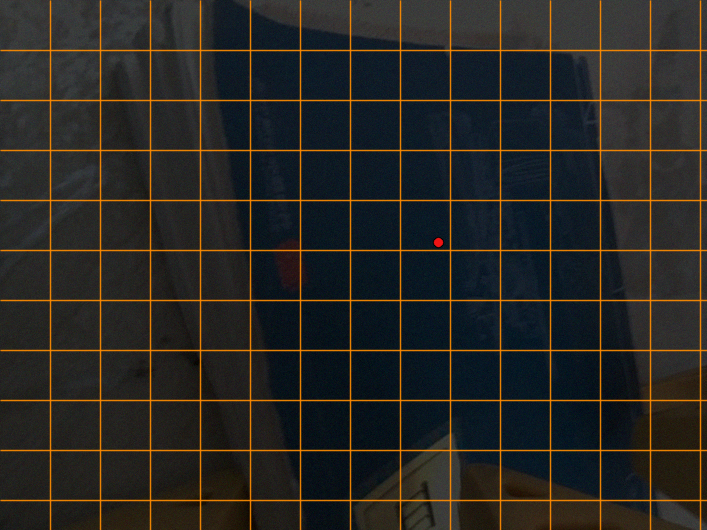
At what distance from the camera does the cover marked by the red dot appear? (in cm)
11.1 cm
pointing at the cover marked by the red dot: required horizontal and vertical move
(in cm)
right: 1.7 cm; up: 3.3 cm
